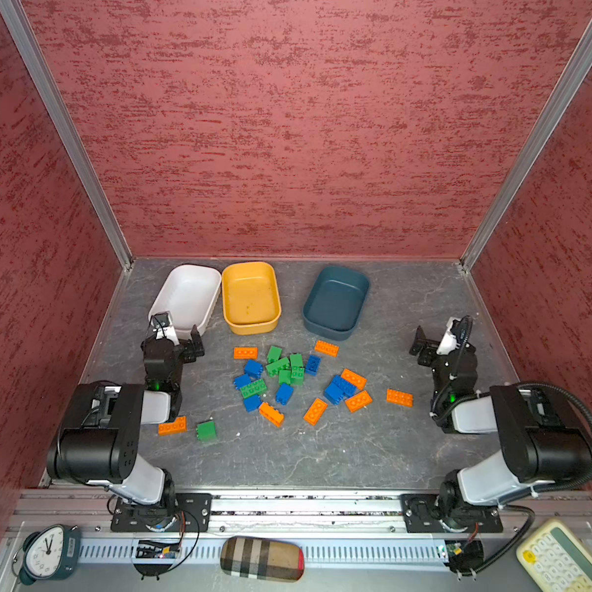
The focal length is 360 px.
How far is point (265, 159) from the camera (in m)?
0.978
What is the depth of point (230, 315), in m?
1.088
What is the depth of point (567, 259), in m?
0.848
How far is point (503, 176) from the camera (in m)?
1.035
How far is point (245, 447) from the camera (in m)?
0.844
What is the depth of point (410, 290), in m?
1.162
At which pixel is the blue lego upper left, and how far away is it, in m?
(252, 368), 0.959 m
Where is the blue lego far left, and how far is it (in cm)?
(241, 381), 94.0 cm
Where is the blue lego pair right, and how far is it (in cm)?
(338, 389), 91.3 cm
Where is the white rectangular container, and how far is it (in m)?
(189, 293), 1.149 m
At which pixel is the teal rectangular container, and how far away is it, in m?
(332, 305), 1.135 m
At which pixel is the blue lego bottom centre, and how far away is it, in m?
(283, 393), 0.931 m
